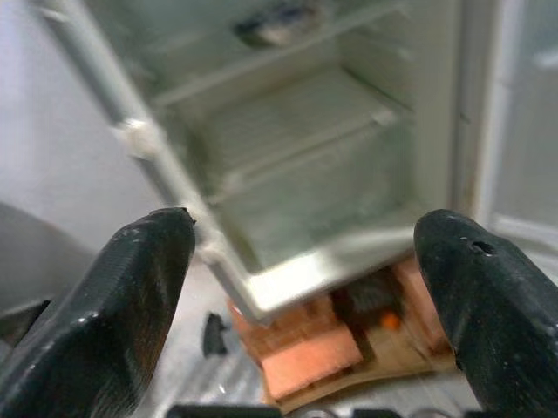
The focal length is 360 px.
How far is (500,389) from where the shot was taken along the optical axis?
6.6 cm

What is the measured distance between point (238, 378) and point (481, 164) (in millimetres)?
687

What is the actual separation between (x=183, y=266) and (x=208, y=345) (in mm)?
888

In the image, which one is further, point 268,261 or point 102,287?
point 268,261

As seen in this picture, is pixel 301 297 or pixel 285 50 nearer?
pixel 285 50

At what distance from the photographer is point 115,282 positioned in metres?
0.063

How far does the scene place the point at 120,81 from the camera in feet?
1.201

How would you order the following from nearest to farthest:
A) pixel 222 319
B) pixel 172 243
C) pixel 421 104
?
pixel 172 243, pixel 421 104, pixel 222 319

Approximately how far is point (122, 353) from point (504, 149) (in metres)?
0.483

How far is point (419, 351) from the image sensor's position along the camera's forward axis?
0.728 meters

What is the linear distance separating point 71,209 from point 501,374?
1.019 metres

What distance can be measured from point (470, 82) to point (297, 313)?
511 mm

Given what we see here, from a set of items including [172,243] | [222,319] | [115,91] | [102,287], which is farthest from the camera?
[222,319]

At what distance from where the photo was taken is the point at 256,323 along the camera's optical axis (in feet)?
2.224

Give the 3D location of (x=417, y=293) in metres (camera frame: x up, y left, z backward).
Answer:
(-0.182, -0.288, -0.750)

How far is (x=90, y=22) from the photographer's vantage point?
32.5 cm

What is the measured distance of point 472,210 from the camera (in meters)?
0.551

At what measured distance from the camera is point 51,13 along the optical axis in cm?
32.2

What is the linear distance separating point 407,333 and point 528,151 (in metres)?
0.499

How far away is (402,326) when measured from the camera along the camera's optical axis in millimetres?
781

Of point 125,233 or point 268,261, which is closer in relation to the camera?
point 125,233

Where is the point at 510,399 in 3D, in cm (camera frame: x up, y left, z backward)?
(-3.4, -4.1, -6.3)

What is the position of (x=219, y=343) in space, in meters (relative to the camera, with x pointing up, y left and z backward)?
(-0.345, 0.160, -0.900)
